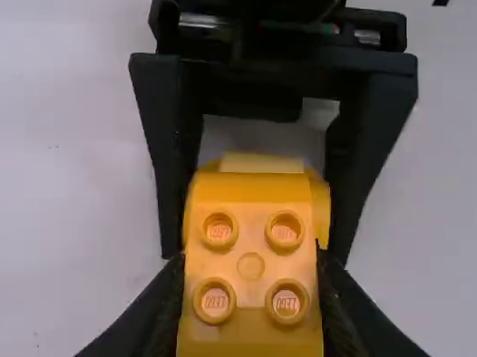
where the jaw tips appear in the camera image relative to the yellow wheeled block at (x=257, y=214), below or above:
below
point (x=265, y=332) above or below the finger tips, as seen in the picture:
below
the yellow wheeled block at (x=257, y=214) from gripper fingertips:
0.7 in
